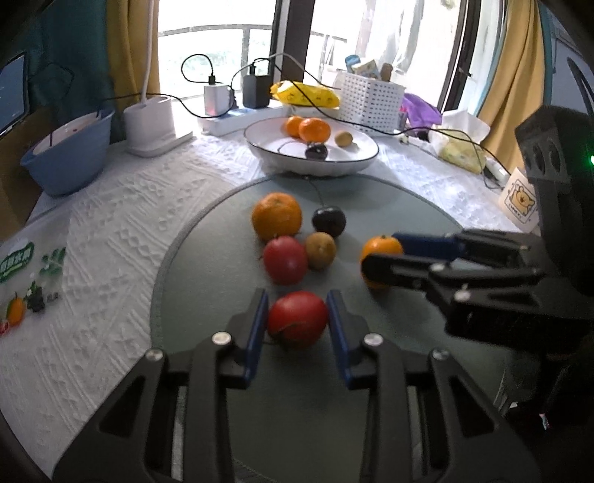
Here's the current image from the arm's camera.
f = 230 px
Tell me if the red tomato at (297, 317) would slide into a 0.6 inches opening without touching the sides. No
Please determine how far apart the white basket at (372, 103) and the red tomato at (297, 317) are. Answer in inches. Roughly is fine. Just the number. 15
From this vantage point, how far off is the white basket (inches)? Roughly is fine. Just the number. 13
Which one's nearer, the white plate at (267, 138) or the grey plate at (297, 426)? grey plate
